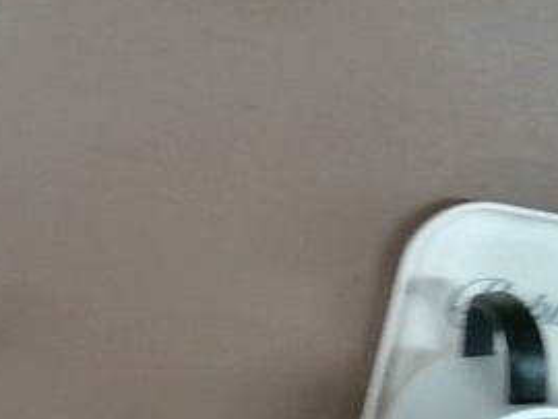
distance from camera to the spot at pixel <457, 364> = 367 millimetres.
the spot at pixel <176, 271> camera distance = 369 millimetres.
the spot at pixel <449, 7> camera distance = 364 millimetres.
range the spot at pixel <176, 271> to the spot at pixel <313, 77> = 106 millimetres.
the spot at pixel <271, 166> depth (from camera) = 367 millimetres.
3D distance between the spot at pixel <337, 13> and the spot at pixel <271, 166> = 71 millimetres.
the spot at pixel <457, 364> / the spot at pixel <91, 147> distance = 192 millimetres.
